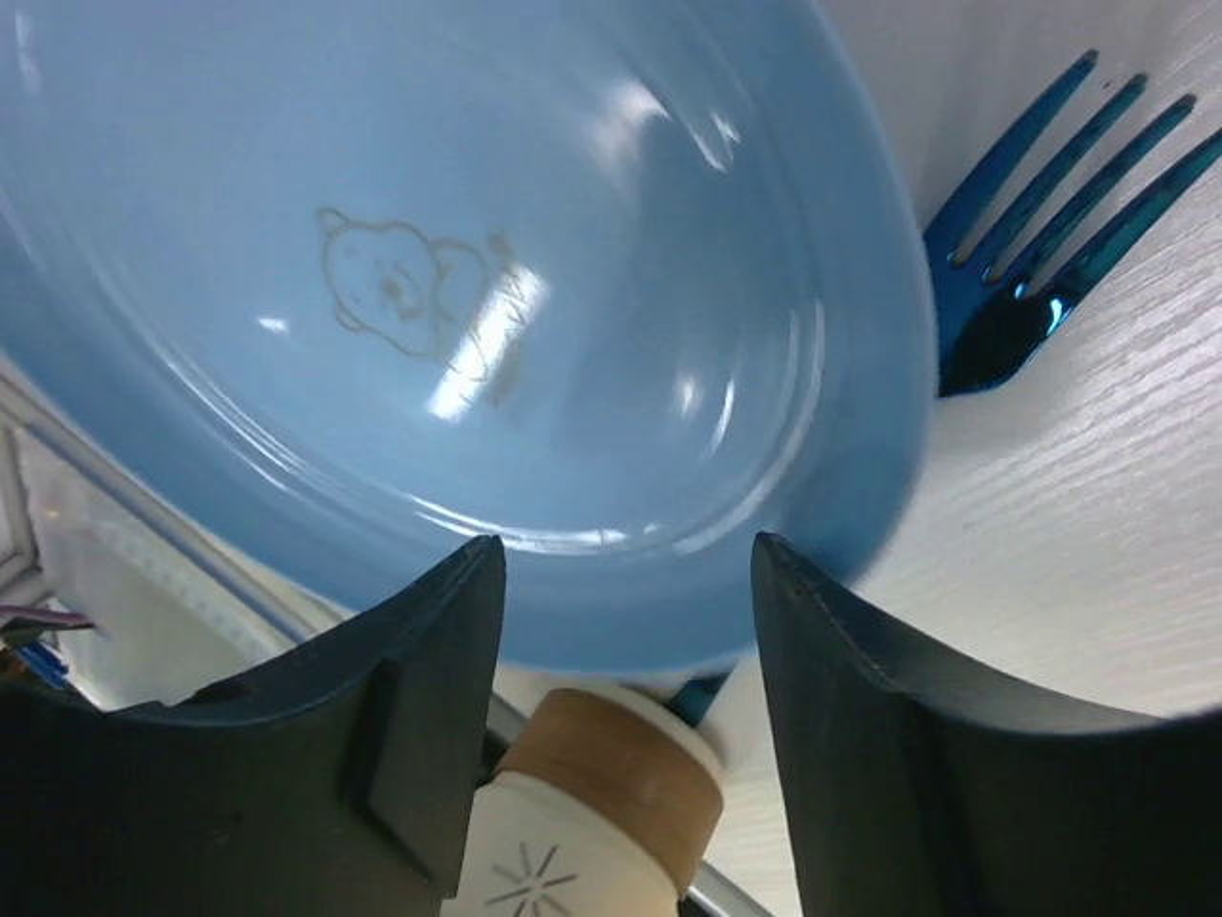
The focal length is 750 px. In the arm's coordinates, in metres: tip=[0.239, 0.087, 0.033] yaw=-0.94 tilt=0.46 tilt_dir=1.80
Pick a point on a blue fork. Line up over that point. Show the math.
Blue fork: pixel (995, 319)
Spot straight below the gripper: (661, 498)
Gap right in the picture ≈ 0.052 m
Gap up in the picture ≈ 0.054 m
Picture right, in the arm's axes = (cos(yaw), sin(yaw)) = (cos(-0.94), sin(-0.94)) = (0.590, -0.808)
Picture up, in the arm's axes = (-sin(yaw), cos(yaw)) = (0.808, 0.590)
Move = gap right × picture right + gap up × picture up = 0.052 × (0.590, -0.808) + 0.054 × (0.808, 0.590) = (0.074, -0.010) m
Target = tip + move = (0.239, 0.087) + (0.074, -0.010) = (0.313, 0.077) m
Length of the move = √(0.074² + (-0.010)²) = 0.075 m
Already lined up (within 0.02 m)? 0.075 ≥ 0.02, so no
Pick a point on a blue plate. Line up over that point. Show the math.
Blue plate: pixel (392, 277)
Spot straight below the gripper: (661, 498)
Gap right in the picture ≈ -0.063 m
Gap up in the picture ≈ 0.040 m
Picture right, in the arm's axes = (cos(yaw), sin(yaw)) = (cos(-0.94), sin(-0.94)) = (0.590, -0.808)
Picture up, in the arm's axes = (-sin(yaw), cos(yaw)) = (0.808, 0.590)
Move = gap right × picture right + gap up × picture up = -0.063 × (0.590, -0.808) + 0.040 × (0.808, 0.590) = (-0.005, 0.075) m
Target = tip + move = (0.239, 0.087) + (-0.005, 0.075) = (0.234, 0.162) m
Length of the move = √((-0.005)² + 0.075²) = 0.075 m
Already lined up (within 0.02 m)? 0.075 ≥ 0.02, so no
